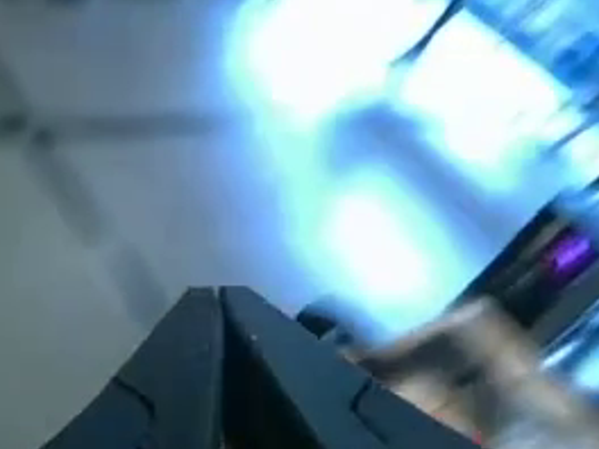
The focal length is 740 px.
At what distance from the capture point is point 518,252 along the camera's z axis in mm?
2641

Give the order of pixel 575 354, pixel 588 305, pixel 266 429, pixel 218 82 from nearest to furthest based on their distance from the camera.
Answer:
1. pixel 266 429
2. pixel 588 305
3. pixel 575 354
4. pixel 218 82

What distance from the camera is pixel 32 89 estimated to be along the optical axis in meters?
2.388

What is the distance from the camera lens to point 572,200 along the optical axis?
253.8 cm

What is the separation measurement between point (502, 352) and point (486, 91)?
143.46 inches

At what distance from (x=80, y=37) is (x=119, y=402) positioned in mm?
3001

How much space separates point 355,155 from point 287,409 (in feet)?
10.497

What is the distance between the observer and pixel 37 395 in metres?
1.529

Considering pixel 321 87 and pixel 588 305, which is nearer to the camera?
pixel 588 305

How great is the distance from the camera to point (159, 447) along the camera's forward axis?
6.1 cm

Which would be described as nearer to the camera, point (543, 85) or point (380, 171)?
point (380, 171)

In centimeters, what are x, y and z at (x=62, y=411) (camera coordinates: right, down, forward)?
(-50.9, 40.6, 153.7)

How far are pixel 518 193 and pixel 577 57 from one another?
0.883m

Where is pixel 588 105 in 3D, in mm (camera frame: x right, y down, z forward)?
(1477, -627, 4141)

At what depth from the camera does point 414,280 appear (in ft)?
8.877

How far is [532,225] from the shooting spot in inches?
103.61

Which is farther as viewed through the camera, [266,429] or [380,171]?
[380,171]

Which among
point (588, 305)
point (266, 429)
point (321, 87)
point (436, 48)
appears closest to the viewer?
point (266, 429)

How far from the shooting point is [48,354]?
1.623 meters

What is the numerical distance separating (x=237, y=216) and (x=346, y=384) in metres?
2.376

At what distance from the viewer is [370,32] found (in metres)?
4.531

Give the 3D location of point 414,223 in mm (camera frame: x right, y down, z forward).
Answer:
(434, -7, 3028)

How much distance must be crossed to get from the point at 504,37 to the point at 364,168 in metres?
1.574
